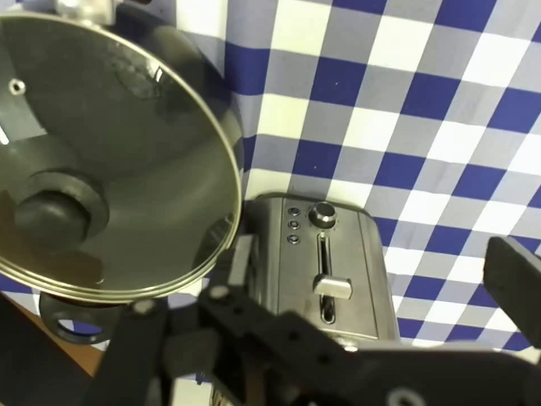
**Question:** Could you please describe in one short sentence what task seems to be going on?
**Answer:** The gripper seems to be reaching toward a silver toaster, perhaps to operate it.

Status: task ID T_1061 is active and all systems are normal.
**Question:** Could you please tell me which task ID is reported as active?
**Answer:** Task ID T_1061

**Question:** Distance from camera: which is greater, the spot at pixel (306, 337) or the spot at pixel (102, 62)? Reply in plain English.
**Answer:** As for the spot at pixel (306, 337) and the spot at pixel (102, 62), the farther away is the spot at pixel (102, 62).

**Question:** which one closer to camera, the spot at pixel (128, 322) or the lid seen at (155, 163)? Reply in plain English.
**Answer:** Of the spot at pixel (128, 322) and the lid seen at (155, 163), nearest the camera position is the spot at pixel (128, 322).

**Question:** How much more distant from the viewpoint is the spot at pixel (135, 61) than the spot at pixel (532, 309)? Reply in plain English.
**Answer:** Subtracting the depth of the spot at pixel (532, 309) from that of the spot at pixel (135, 61) gives 14.4 cm.

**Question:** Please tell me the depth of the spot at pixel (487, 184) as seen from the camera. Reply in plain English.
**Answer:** The distance between the lens and the spot at pixel (487, 184) is 42.7 cm.

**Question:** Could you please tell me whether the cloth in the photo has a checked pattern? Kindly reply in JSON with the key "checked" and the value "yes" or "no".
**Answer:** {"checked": "yes"}

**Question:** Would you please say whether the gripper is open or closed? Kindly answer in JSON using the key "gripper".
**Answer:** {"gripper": "open"}

